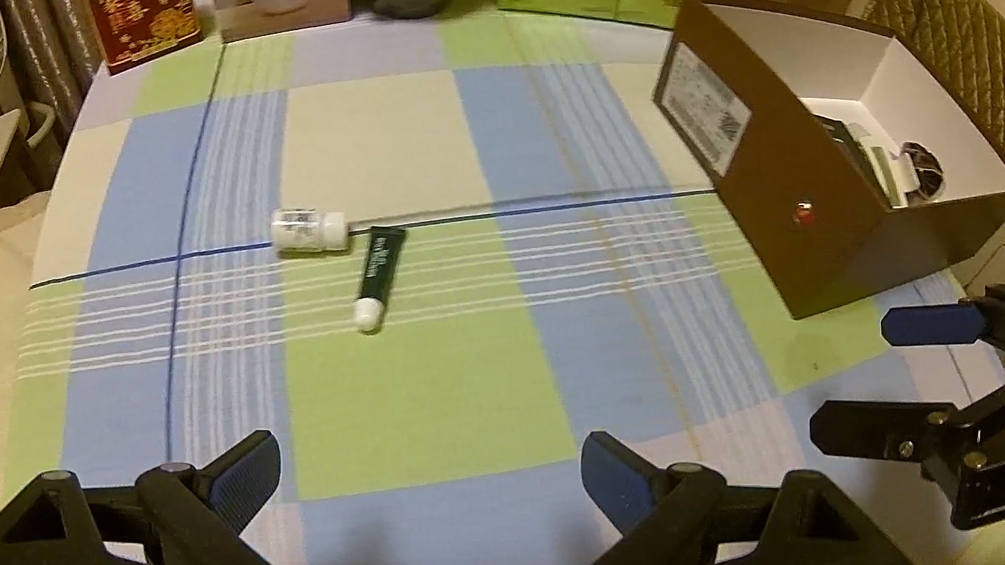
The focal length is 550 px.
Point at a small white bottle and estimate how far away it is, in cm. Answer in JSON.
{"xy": [308, 229], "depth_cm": 32.9}
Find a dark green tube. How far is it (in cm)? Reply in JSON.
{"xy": [379, 276], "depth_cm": 32.5}
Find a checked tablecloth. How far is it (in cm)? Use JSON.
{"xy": [429, 397], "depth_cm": 29.3}
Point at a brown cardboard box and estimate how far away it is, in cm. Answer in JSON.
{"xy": [787, 206], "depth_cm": 30.8}
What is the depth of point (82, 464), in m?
0.260
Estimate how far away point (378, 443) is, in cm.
27.7
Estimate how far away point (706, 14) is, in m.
0.334
